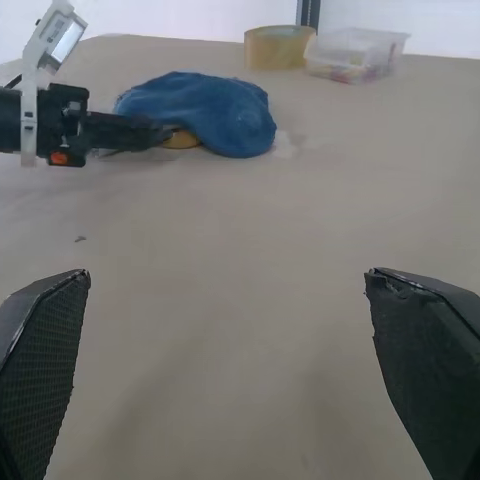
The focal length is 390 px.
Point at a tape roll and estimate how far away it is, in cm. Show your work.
Position in the image: (276, 47)
Endpoints: (244, 47), (305, 47)
Apparent size = 305 - 244 = 61 px
Physical size ~ 9.8 cm
Depth = focal length * physical size / apparent size = 390 * 9.8 / 61 = 62.7 cm
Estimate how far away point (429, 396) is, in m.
0.071
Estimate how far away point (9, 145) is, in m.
0.308
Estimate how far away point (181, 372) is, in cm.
18.1
